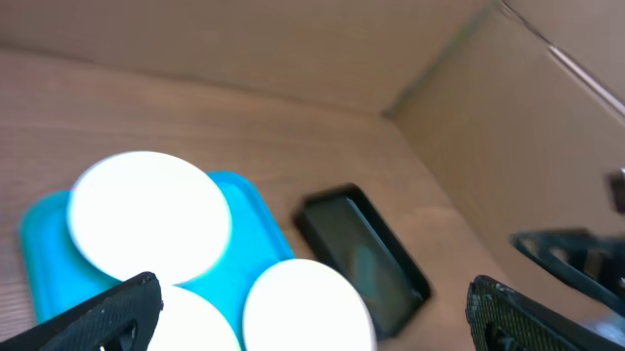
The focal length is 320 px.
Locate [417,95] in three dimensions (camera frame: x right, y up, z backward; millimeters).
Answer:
(344, 270, -1050)

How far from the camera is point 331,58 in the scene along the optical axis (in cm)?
78.3

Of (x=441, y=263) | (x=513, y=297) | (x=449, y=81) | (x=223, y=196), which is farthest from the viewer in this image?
(x=449, y=81)

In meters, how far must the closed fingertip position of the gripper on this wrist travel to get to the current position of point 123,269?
0.342

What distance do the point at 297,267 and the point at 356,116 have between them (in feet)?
2.098

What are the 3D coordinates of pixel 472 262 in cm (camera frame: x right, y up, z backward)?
(41.1, -22.4, -81.9)

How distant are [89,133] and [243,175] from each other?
23.8 centimetres

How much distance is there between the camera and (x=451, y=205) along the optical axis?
971 millimetres

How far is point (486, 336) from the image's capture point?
85 millimetres

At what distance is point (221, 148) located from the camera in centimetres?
58.3

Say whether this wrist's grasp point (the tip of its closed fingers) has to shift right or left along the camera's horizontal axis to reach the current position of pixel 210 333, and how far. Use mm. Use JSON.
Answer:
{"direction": "left", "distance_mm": 118}

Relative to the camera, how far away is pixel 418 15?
785 mm

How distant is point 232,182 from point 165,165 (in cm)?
11.8

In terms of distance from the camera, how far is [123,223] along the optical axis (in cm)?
38.8

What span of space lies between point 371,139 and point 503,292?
35.08 inches

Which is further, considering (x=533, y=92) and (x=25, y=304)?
(x=533, y=92)

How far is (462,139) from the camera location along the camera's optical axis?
0.948 meters

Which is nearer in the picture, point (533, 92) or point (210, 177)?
point (210, 177)

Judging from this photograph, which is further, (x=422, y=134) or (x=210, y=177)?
(x=422, y=134)

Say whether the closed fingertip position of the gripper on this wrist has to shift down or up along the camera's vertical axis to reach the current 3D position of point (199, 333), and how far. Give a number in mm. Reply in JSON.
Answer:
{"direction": "down", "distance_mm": 146}

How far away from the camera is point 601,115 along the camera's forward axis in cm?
72.2

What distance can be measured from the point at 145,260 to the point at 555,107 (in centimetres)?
94.0

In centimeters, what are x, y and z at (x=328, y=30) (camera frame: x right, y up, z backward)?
(3.3, 32.7, -70.8)

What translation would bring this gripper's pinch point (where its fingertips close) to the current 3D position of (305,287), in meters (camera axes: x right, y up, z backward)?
(-0.012, -0.131, -0.375)

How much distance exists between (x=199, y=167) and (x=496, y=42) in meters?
0.854

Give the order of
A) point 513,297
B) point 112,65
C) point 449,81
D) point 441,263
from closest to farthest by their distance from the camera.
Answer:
1. point 513,297
2. point 112,65
3. point 441,263
4. point 449,81

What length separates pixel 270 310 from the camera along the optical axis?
0.423m
